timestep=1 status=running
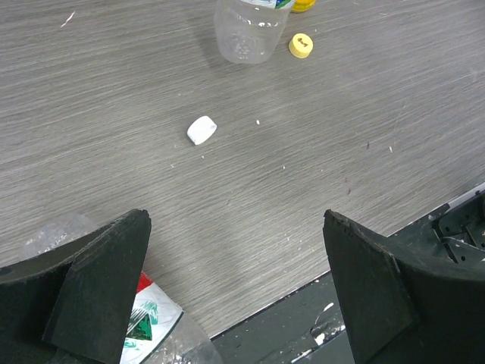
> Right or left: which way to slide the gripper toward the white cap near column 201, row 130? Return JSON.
{"answer": "left"}
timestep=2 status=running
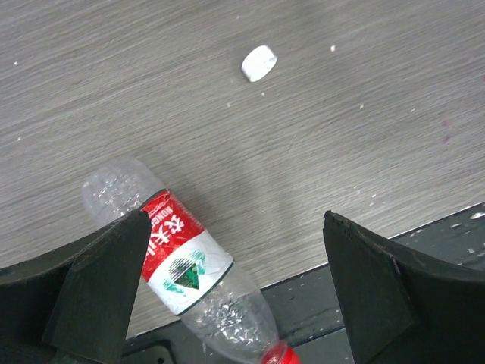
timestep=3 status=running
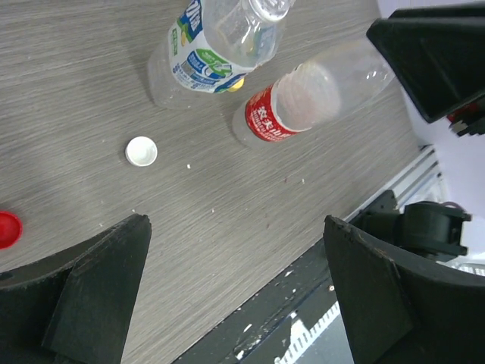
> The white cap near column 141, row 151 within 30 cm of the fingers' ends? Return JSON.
{"answer": true}
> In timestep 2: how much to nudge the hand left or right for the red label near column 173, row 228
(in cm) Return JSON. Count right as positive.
{"right_cm": -4.9}
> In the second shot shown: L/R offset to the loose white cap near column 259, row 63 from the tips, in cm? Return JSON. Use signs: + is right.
{"right_cm": 1.9}
